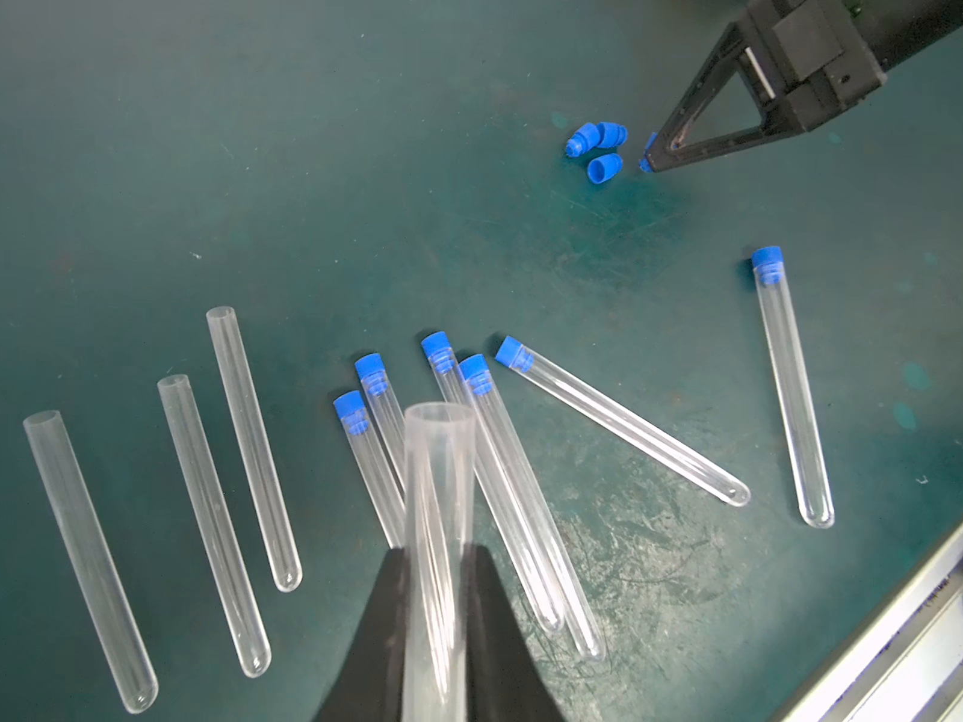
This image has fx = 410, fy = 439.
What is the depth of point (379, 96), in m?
0.280
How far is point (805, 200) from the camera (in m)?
0.280
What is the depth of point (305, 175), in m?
0.262
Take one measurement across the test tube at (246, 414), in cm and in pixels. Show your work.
Actual size ~ 15.1 cm
Edge pixels: (218, 307), (292, 590)
Size in pixels = sqrt((292 - 218)**2 + (590 - 307)**2) = 293 px
